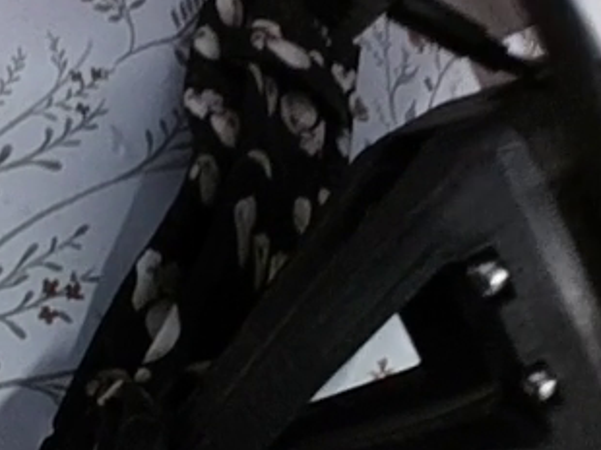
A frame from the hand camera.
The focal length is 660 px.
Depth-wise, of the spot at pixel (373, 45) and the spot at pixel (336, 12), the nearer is the spot at pixel (336, 12).
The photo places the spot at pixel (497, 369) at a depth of 111 millimeters.
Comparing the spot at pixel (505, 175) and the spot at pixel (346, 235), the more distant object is the spot at pixel (346, 235).
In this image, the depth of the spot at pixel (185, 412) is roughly 115 millimeters.
